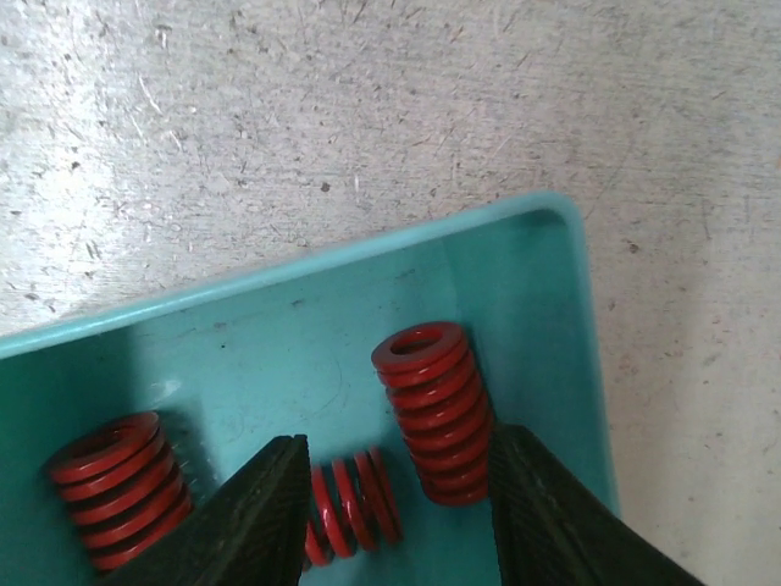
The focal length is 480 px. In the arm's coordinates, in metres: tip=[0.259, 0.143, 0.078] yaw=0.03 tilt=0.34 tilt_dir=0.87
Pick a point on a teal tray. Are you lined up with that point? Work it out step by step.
Teal tray: at (250, 359)
Going straight down, the gripper lands at: (349, 352)
Error right in the image ≈ -0.032 m
Error up in the image ≈ 0.001 m
Image right, in the arm's axes = (cos(yaw), sin(yaw)) = (cos(0.03), sin(0.03)) = (1.000, 0.030)
Image up, in the arm's axes = (-sin(yaw), cos(yaw)) = (-0.030, 1.000)
Move = error right × image right + error up × image up = -0.032 × (1.000, 0.030) + 0.001 × (-0.030, 1.000) = (-0.032, 0.000) m
New position = tip + move = (0.259, 0.143) + (-0.032, 0.000) = (0.227, 0.143) m
Length of the move = √((-0.032)² + 0.000²) = 0.032 m
Lined up (within 0.02 m)? 0.032 ≥ 0.02, so no
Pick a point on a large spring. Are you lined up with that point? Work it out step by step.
Large spring: at (427, 369)
Going straight down, the gripper lands at: (349, 352)
Error right in the image ≈ 0.017 m
Error up in the image ≈ 0.004 m
Image right, in the arm's axes = (cos(yaw), sin(yaw)) = (cos(0.03), sin(0.03)) = (1.000, 0.030)
Image up, in the arm's axes = (-sin(yaw), cos(yaw)) = (-0.030, 1.000)
Move = error right × image right + error up × image up = 0.017 × (1.000, 0.030) + 0.004 × (-0.030, 1.000) = (0.017, 0.005) m
New position = tip + move = (0.259, 0.143) + (0.017, 0.005) = (0.276, 0.148) m
Length of the move = √(0.017² + 0.005²) = 0.018 m
Lined up (within 0.02 m)? 0.018 < 0.02, so yes
